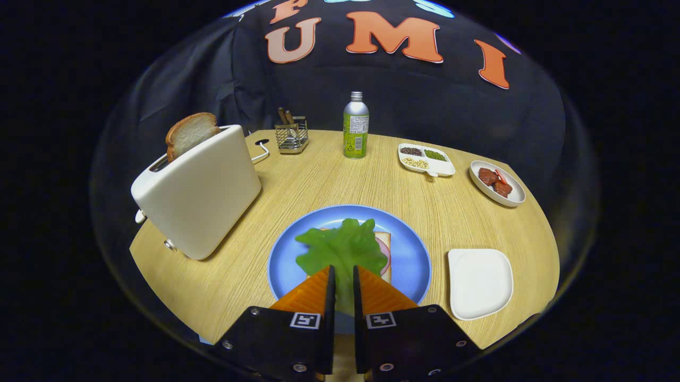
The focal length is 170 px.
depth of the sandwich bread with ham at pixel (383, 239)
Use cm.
23.3

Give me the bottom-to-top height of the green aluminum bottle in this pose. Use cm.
19.1

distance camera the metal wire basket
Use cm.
46.3

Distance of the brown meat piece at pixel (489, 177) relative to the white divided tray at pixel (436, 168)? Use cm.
17.5

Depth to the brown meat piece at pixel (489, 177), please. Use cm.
36.9

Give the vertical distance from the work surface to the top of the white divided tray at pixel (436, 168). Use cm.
2.0

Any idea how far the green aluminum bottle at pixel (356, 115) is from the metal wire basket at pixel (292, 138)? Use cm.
20.1

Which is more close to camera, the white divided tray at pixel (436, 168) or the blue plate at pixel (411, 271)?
blue plate

